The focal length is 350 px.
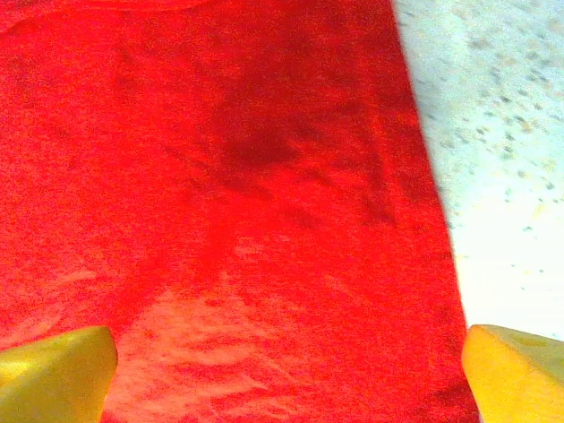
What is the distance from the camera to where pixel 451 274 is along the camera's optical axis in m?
0.14

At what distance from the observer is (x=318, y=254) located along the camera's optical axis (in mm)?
155

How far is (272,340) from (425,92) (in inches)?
5.05

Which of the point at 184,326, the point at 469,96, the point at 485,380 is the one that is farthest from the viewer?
the point at 184,326

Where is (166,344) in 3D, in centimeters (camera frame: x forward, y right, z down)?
(18.3, -6.0, 7.0)

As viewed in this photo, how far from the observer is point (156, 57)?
0.15m

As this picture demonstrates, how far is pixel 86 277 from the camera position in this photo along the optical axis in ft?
0.62

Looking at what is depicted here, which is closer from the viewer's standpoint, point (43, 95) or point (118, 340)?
point (43, 95)

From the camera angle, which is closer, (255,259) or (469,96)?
(469,96)

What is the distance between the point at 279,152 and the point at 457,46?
0.08 meters

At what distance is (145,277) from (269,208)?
0.08m

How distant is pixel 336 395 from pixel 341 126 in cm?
12.5

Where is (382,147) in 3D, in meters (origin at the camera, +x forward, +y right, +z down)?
(0.143, 0.041, -0.026)

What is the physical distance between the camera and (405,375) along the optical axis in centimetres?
15.6

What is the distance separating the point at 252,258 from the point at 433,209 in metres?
0.08

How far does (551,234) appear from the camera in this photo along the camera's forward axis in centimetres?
13.4

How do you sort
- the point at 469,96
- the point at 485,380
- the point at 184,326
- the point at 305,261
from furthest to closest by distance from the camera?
the point at 184,326, the point at 305,261, the point at 469,96, the point at 485,380

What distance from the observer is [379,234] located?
148 mm

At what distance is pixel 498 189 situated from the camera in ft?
0.45

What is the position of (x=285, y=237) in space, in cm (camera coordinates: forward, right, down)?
(15.7, 0.1, 1.1)

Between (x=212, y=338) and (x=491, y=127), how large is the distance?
15.6cm

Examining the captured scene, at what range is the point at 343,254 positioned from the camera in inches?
6.02

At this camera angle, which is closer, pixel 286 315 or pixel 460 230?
pixel 460 230
